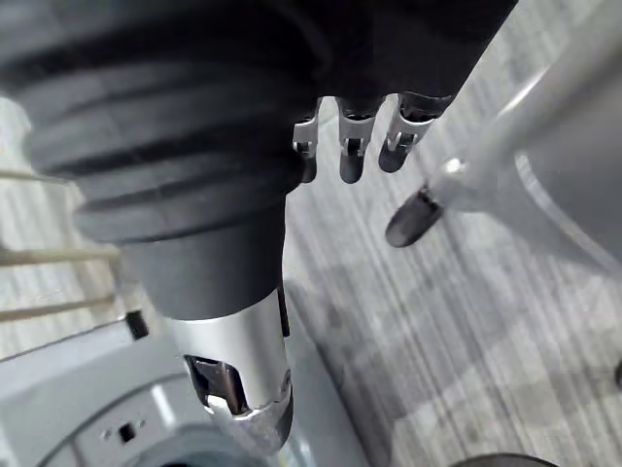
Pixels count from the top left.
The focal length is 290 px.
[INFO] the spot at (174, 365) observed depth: 15.3 in
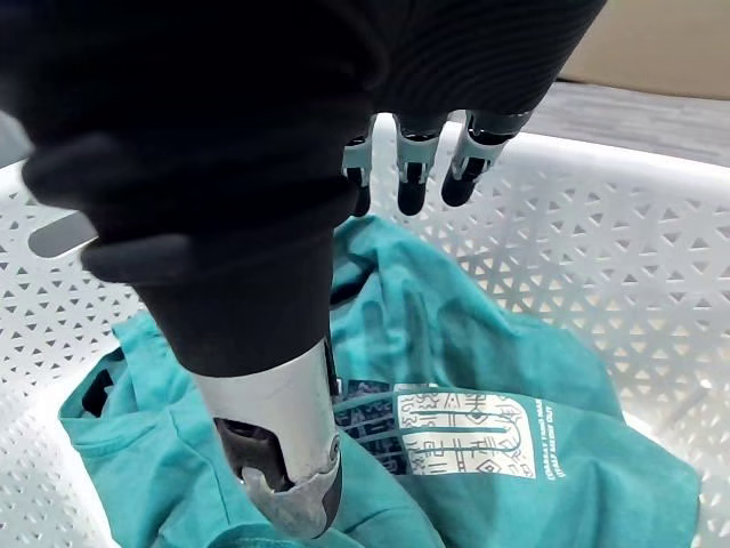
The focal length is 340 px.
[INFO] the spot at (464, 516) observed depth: 5.8 in
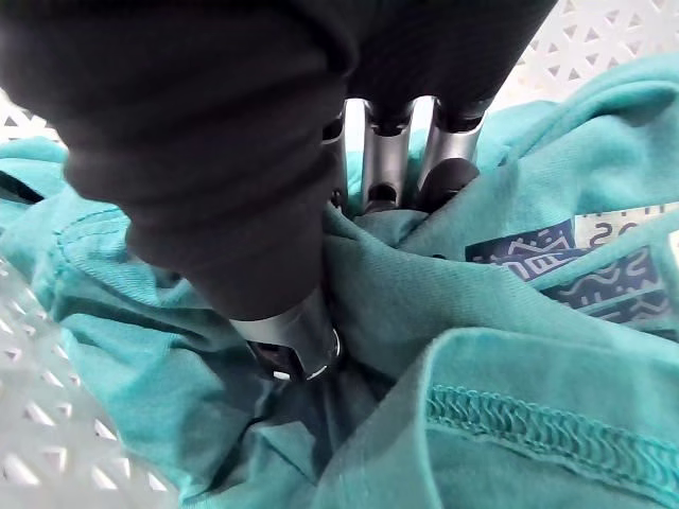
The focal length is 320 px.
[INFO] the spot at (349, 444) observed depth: 3.1 in
